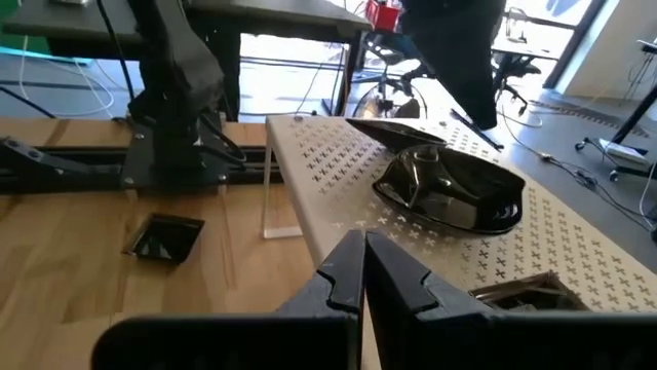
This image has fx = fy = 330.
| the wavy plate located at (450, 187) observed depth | 23 centimetres |
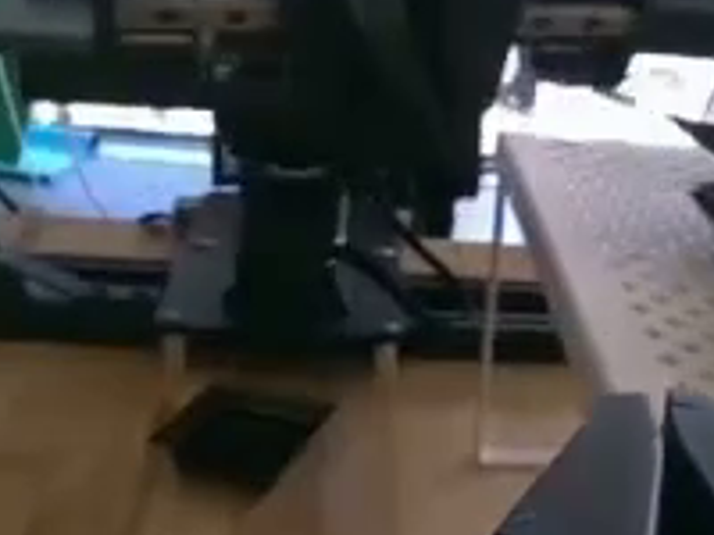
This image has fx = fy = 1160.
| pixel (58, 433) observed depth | 54 centimetres |
